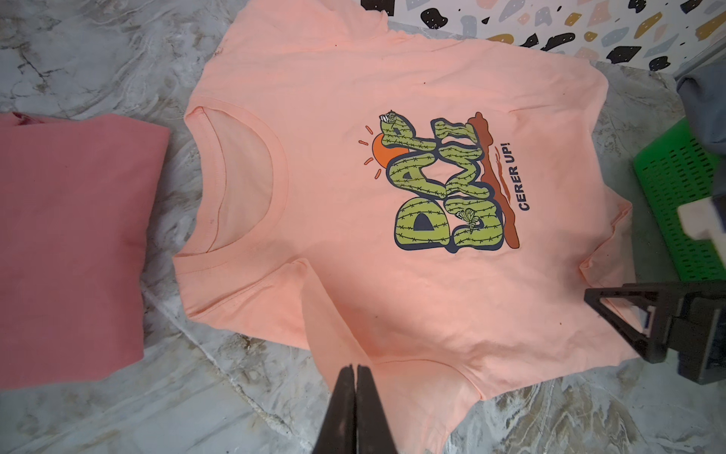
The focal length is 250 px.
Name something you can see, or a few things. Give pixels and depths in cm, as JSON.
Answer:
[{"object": "folded rose-red t-shirt", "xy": [71, 243], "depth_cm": 21.0}]

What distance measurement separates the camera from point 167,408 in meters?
0.225

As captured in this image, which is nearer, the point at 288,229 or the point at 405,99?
the point at 288,229

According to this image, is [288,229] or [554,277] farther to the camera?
[554,277]

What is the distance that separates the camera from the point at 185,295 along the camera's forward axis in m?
0.247

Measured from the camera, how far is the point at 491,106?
40.2 centimetres

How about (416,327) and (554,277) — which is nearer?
(416,327)

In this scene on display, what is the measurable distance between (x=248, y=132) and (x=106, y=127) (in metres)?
0.129

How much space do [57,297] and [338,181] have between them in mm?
266

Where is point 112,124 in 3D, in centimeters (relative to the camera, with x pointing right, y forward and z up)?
(-24.0, 24.9, 10.4)

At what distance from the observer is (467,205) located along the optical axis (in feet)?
1.119

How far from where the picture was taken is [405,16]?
0.437 meters

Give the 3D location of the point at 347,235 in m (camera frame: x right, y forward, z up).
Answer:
(-0.013, 0.299, 0.001)

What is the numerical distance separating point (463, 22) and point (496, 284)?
429mm

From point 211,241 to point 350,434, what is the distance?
0.852 feet

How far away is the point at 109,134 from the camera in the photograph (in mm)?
246

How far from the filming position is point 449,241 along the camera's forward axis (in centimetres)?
32.0

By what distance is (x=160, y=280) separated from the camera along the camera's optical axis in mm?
252
